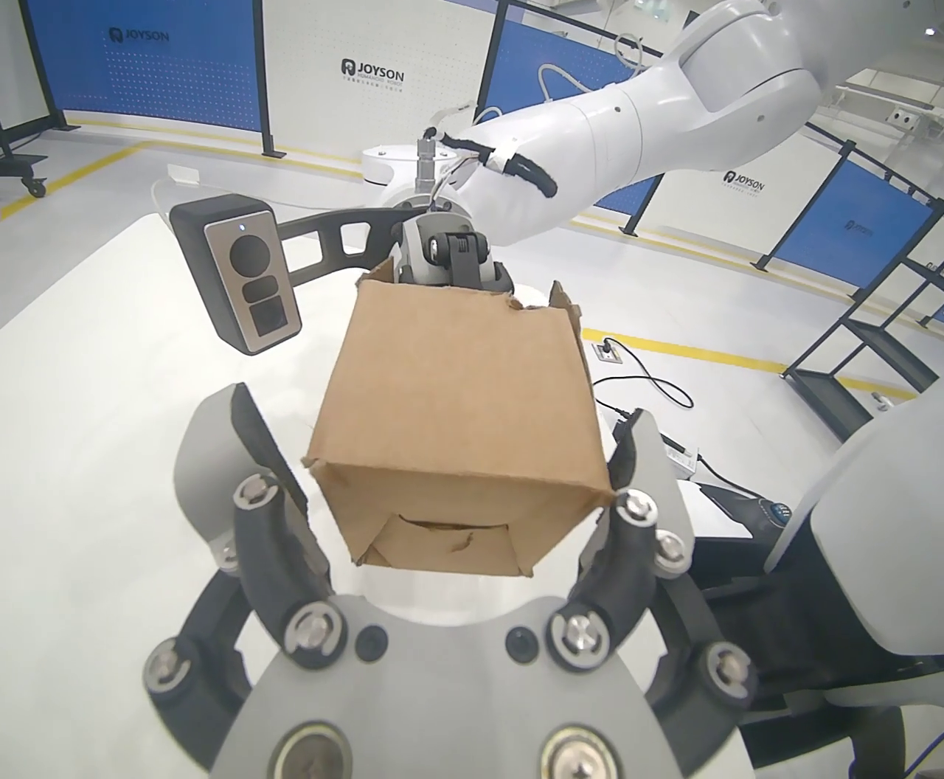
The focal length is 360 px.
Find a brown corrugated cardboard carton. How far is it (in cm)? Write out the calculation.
Pixel: (457, 450)
Endpoints: (321, 406), (600, 440)
Span in pixels = √((600 − 321)² + (440 − 406)²) = 281 px
True span ≈ 7.4 cm
Distance from the camera = focal length × true span / span in pixels = 360 × 7.4 / 281 = 9.5 cm
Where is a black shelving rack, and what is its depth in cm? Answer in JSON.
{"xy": [821, 390], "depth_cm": 171.0}
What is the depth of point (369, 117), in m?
2.364
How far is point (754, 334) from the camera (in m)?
2.092
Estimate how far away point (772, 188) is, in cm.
266.9
